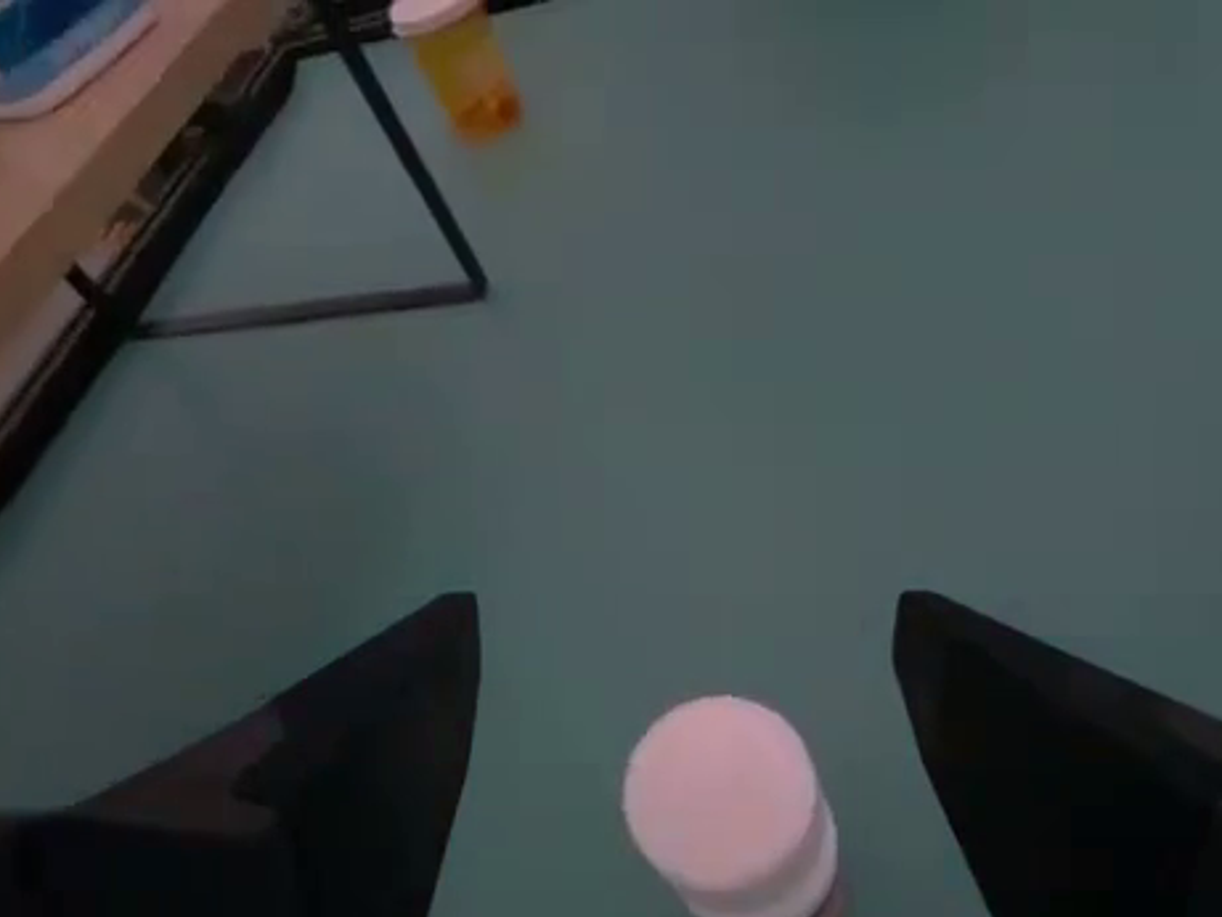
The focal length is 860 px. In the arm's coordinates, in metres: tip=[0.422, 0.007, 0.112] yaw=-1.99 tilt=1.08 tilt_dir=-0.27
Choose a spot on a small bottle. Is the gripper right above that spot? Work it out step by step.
Small bottle: at (724, 807)
Where the gripper would land: (749, 765)
Gap right in the image ≈ -0.005 m
Gap up in the image ≈ -0.007 m
Image right, in the arm's axes = (cos(yaw), sin(yaw)) = (cos(-1.99), sin(-1.99)) = (-0.407, -0.913)
Image up, in the arm's axes = (-sin(yaw), cos(yaw)) = (0.913, -0.407)
Move = gap right × image right + gap up × image up = -0.005 × (-0.407, -0.913) + (-0.007) × (0.913, -0.407) = (-0.004, 0.007) m
Goal = tip + move = (0.422, 0.007) + (-0.004, 0.007) = (0.418, 0.014) m
Length of the move = √((-0.004)² + 0.007²) = 0.008 m
Lined up (within 0.02 m)? 0.008 < 0.02, so yes
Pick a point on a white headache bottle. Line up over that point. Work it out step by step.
White headache bottle: at (11, 51)
Where the gripper would land: (749, 765)
Gap right in the image ≈ -0.155 m
Gap up in the image ≈ 0.169 m
Image right, in the arm's axes = (cos(yaw), sin(yaw)) = (cos(-1.99), sin(-1.99)) = (-0.407, -0.913)
Image up, in the arm's axes = (-sin(yaw), cos(yaw)) = (0.913, -0.407)
Move = gap right × image right + gap up × image up = -0.155 × (-0.407, -0.913) + 0.169 × (0.913, -0.407) = (0.217, 0.073) m
Goal = tip + move = (0.422, 0.007) + (0.217, 0.073) = (0.639, 0.080) m
Length of the move = √(0.217² + 0.073²) = 0.229 m
Already lined up (within 0.02 m)? 0.229 ≥ 0.02, so no
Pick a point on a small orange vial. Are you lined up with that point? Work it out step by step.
Small orange vial: at (473, 78)
Where the gripper would land: (749, 765)
Gap right in the image ≈ -0.100 m
Gap up in the image ≈ 0.368 m
Image right, in the arm's axes = (cos(yaw), sin(yaw)) = (cos(-1.99), sin(-1.99)) = (-0.407, -0.913)
Image up, in the arm's axes = (-sin(yaw), cos(yaw)) = (0.913, -0.407)
Move = gap right × image right + gap up × image up = -0.100 × (-0.407, -0.913) + 0.368 × (0.913, -0.407) = (0.377, -0.058) m
Goal = tip + move = (0.422, 0.007) + (0.377, -0.058) = (0.799, -0.051) m
Length of the move = √(0.377² + (-0.058)²) = 0.381 m
Lined up (within 0.02 m)? 0.381 ≥ 0.02, so no
